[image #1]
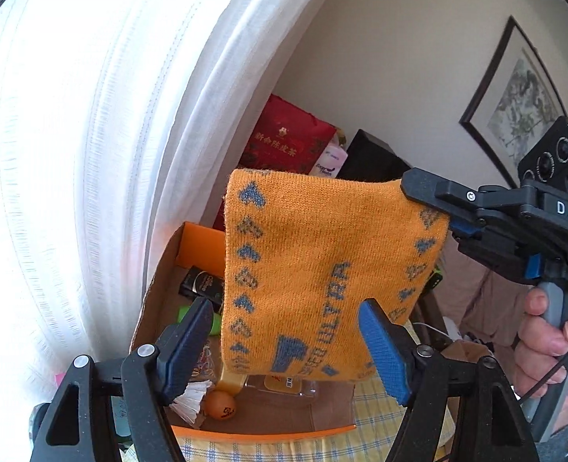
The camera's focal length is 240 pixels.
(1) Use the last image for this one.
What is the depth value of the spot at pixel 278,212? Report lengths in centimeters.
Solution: It's 11.3 cm away.
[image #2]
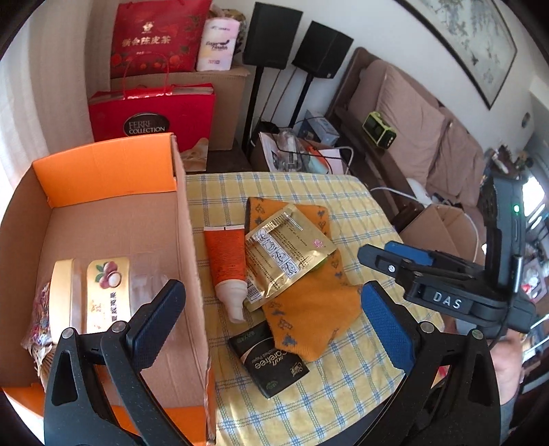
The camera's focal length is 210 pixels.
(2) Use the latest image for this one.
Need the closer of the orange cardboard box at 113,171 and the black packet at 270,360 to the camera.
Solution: That's the black packet.
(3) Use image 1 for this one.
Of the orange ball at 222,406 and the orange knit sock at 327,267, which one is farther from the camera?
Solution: I think the orange ball.
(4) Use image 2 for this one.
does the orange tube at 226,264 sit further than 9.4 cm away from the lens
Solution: yes
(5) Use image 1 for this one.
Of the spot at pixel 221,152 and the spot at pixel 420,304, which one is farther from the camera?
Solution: The spot at pixel 420,304 sits farther back.
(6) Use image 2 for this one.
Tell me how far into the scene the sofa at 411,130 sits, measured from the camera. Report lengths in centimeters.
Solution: Somewhere near 77.7 cm.
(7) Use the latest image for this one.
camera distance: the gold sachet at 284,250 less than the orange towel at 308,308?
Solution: no
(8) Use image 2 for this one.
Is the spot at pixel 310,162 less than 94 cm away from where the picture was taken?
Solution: yes
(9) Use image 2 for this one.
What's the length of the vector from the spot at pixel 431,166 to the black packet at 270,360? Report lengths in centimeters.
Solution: They're about 137.4 cm apart.
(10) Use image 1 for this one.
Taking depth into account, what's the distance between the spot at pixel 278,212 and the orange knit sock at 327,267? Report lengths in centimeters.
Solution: Roughly 3.9 cm in a straight line.
